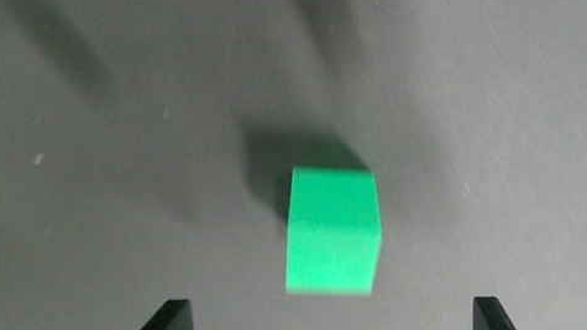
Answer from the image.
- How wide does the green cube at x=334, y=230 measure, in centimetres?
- 3.5 centimetres.
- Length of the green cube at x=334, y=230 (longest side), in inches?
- 2.0 inches.
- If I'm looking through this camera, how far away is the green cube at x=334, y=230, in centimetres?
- 18.1 centimetres.
